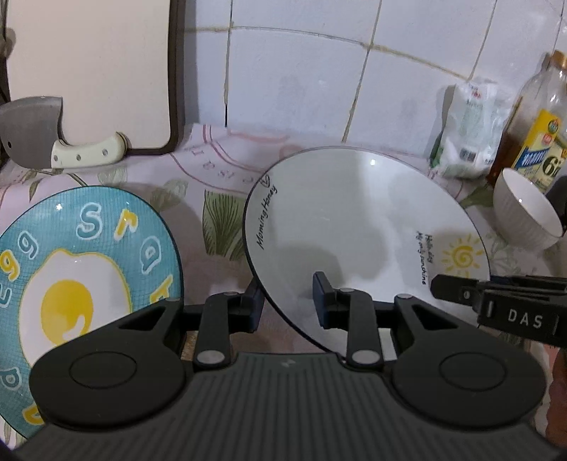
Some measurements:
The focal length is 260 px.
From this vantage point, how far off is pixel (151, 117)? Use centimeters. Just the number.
23.0
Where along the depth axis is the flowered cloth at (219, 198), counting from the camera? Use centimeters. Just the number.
22.6
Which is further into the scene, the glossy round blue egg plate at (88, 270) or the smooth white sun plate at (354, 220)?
smooth white sun plate
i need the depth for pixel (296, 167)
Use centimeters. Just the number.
22.1
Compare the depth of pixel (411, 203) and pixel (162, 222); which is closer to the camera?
pixel (162, 222)
